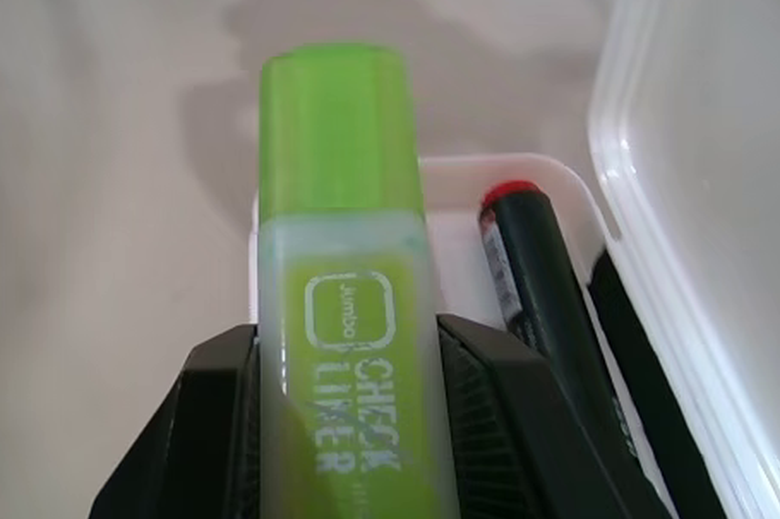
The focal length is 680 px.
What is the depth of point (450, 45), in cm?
22.7
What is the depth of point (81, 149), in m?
0.204
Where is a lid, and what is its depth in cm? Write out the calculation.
Position in the image: (340, 153)
Edges: (260, 134), (412, 125)
Size in the image = √((412 − 260)² + (134 − 125)²) = 152 px
True size ≈ 2.4 cm
Distance = focal length × true size / size in the image = 680 × 2.4 / 152 = 10.7 cm
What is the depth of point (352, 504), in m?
0.076
